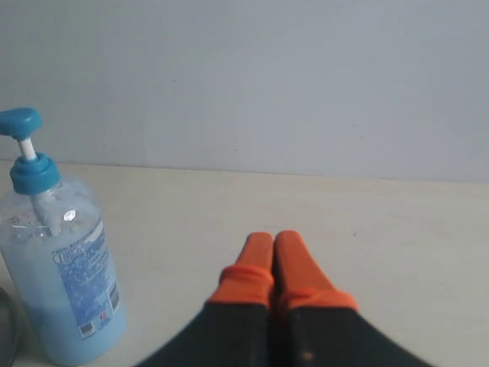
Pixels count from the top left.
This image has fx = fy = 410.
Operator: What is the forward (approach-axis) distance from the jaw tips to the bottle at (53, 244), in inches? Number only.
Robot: 7.9
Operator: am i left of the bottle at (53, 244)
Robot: No.
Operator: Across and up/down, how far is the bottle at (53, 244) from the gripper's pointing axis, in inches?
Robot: left: 7.0, down: 4.9
